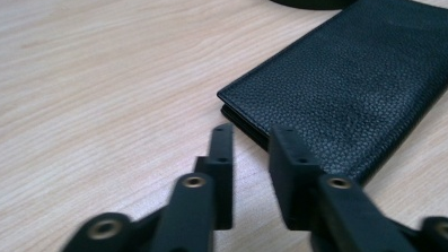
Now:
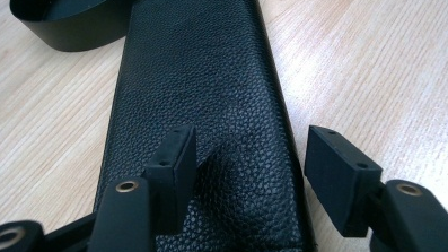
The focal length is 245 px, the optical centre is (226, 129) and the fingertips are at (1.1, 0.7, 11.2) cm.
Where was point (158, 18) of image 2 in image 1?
[382, 11]
